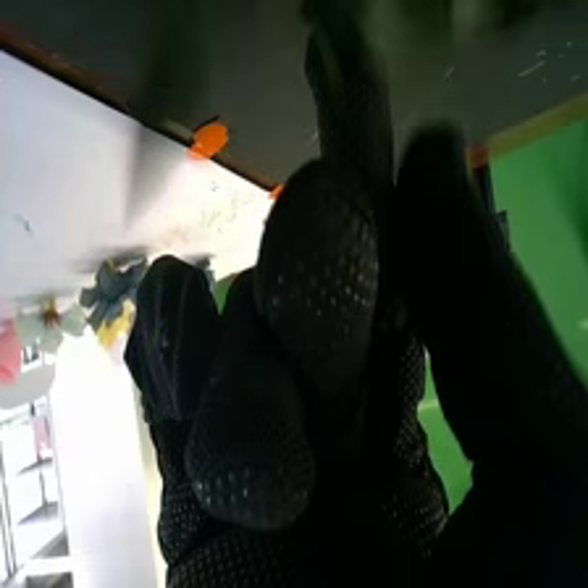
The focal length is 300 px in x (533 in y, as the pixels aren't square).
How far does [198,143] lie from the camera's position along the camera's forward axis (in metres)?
0.121

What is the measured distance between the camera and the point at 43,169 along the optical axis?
0.100 metres

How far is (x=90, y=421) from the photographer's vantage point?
9.432 ft

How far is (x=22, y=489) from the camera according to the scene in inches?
137.30

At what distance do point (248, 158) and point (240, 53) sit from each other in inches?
2.36

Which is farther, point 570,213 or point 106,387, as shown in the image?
point 106,387

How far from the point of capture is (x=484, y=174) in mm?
384

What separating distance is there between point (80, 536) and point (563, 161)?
12.980ft

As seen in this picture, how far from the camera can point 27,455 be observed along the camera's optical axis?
11.463ft

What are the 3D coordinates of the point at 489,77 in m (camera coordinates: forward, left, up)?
(0.158, -0.104, 0.065)

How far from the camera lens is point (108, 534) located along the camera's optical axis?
111.98 inches

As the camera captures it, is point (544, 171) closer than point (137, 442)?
Yes

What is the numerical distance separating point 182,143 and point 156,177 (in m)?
0.024

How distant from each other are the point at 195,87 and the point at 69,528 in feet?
12.696

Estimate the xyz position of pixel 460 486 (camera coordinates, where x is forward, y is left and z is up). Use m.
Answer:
(1.177, -0.655, -0.439)

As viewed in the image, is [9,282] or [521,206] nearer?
[9,282]

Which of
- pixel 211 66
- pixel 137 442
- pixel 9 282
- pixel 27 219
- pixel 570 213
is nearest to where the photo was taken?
pixel 211 66

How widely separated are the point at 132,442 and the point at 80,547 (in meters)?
0.873

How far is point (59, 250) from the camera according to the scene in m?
0.158

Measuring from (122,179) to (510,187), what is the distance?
4.220 feet

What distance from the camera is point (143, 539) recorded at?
2769 millimetres

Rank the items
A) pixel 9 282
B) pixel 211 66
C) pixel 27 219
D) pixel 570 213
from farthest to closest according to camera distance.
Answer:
pixel 570 213, pixel 9 282, pixel 27 219, pixel 211 66

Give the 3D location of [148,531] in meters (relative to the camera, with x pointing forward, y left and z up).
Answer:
(2.758, 1.392, -1.264)
